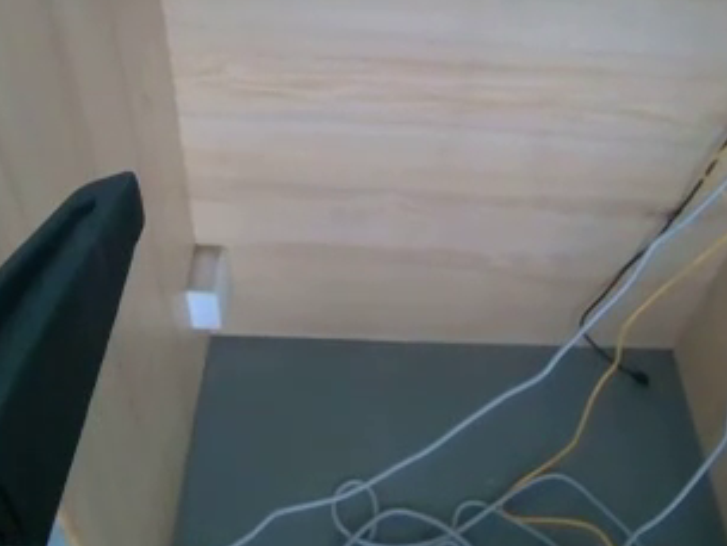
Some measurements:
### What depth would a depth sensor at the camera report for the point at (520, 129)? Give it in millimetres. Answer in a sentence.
The picture puts the point at (520, 129) at a depth of 942mm.

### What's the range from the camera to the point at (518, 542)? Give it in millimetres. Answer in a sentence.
The point at (518, 542) appears at a camera distance of 1078mm.

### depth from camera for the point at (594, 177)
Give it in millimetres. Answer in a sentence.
Looking through the camera, the point at (594, 177) is about 1000mm away.

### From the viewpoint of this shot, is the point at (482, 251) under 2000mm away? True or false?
true

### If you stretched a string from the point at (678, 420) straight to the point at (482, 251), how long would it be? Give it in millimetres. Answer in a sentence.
The point at (678, 420) and the point at (482, 251) are 396mm apart.

